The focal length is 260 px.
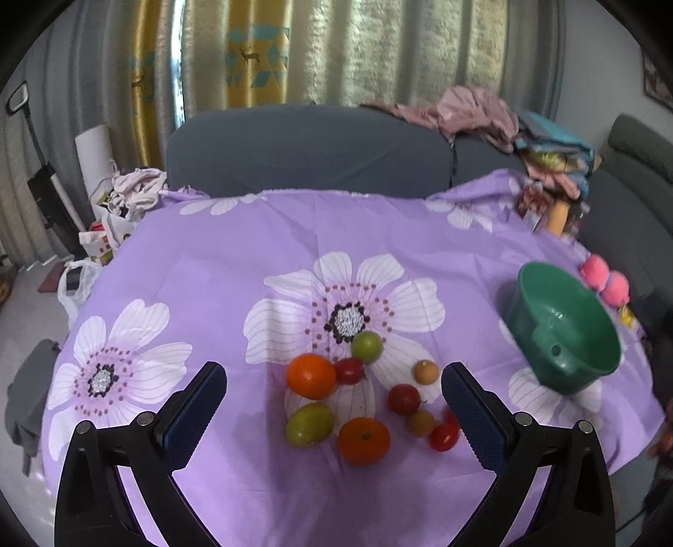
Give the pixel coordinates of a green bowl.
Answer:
[565, 328]

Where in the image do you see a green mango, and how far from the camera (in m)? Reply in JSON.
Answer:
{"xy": [309, 423], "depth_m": 0.185}

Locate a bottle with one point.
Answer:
(557, 214)

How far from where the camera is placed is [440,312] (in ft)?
0.970

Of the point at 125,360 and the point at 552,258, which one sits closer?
the point at 125,360

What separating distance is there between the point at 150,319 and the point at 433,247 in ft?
1.478

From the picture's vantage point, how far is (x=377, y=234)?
1.423 feet

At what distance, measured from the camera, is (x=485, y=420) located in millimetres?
66

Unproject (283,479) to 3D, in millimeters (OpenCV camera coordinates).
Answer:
(-39, 146, 157)

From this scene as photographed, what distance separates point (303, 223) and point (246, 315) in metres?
0.232

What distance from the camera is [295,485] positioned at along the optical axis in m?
0.155

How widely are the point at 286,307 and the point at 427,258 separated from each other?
243mm

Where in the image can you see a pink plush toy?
(602, 281)

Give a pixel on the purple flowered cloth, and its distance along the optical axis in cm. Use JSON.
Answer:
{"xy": [235, 295], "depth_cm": 30.6}

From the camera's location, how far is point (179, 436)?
0.061 m

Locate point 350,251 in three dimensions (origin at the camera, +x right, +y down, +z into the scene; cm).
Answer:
(2.3, -5.4, 38.2)

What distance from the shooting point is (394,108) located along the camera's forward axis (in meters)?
0.557

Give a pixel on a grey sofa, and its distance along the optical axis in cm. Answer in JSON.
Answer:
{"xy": [311, 152], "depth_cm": 55.4}

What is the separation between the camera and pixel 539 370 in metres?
0.208

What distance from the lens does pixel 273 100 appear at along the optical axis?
78.0 centimetres

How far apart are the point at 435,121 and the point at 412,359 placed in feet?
2.100

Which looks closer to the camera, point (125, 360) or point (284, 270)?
point (125, 360)

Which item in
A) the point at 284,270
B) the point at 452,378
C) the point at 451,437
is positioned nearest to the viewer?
the point at 452,378
